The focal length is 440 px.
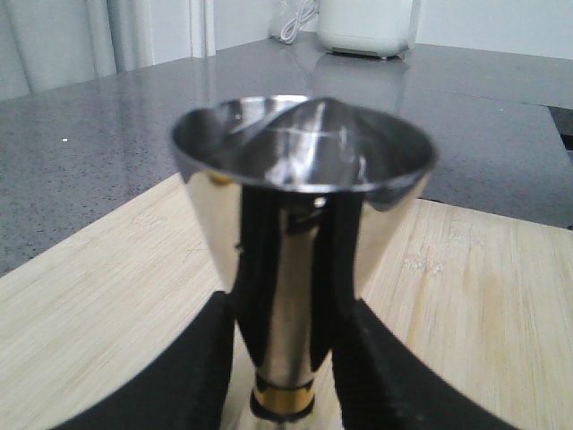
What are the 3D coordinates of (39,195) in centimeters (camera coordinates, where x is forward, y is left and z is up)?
(33.0, 18.3, 0.1)

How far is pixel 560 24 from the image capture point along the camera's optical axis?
1069 mm

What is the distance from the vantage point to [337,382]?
11.1 cm

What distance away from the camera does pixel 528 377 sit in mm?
180

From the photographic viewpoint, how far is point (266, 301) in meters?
0.082

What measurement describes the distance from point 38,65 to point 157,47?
225 millimetres

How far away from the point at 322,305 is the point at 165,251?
0.577 feet

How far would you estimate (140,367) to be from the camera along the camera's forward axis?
173 mm

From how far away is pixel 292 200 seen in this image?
0.063 m

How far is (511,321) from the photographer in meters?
0.209

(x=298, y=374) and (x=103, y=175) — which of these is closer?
(x=298, y=374)

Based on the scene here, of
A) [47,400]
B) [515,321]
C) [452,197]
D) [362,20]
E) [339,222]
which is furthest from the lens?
[362,20]

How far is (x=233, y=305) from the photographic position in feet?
0.316

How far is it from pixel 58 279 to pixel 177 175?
0.430ft

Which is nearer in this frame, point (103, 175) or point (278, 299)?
point (278, 299)

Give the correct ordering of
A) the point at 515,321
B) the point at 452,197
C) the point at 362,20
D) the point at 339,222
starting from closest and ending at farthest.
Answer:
the point at 339,222 → the point at 515,321 → the point at 452,197 → the point at 362,20

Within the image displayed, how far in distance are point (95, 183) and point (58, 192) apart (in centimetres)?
2.7

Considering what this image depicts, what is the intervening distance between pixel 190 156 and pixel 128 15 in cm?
71.3

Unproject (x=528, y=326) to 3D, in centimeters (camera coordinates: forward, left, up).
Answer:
(20.6, -11.2, -6.0)

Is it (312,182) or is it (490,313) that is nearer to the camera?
(312,182)

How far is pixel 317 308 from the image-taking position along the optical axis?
8.4 centimetres

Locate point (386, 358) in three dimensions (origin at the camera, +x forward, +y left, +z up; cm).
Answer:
(8.3, -1.8, -3.0)
